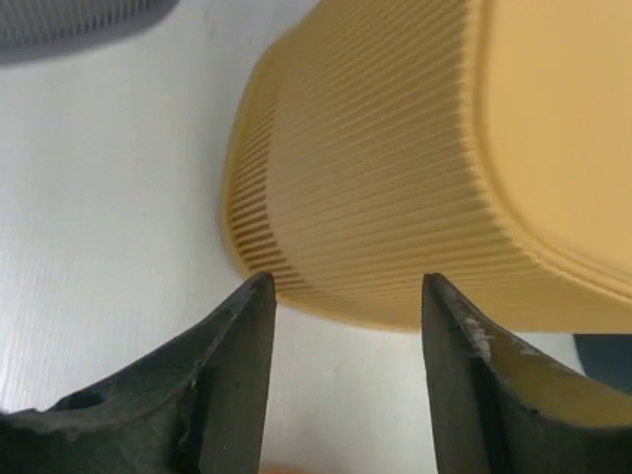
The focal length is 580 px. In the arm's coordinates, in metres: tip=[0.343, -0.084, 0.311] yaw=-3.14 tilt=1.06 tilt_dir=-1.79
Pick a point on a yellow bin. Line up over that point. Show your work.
Yellow bin: pixel (549, 103)
Going straight down, the gripper lands at: (198, 290)
Offset right in the picture ~ 0.075 m
Offset up in the picture ~ 0.060 m
Picture right, in the arm's axes = (cos(yaw), sin(yaw)) = (cos(-3.14), sin(-3.14)) = (-1.000, -0.002)
Picture up, in the arm's axes = (-sin(yaw), cos(yaw)) = (0.002, -1.000)
Move = offset right * picture right + offset up * picture up = 0.075 * (-1.000, -0.002) + 0.060 * (0.002, -1.000) = (-0.075, -0.060) m
Target = tip + move = (0.343, -0.084) + (-0.075, -0.060) = (0.268, -0.144) m
Distance to move = sqrt((-0.075)**2 + (-0.060)**2) = 0.096 m
Lined up before moving (within 0.02 m)? 0.096 >= 0.02, so no
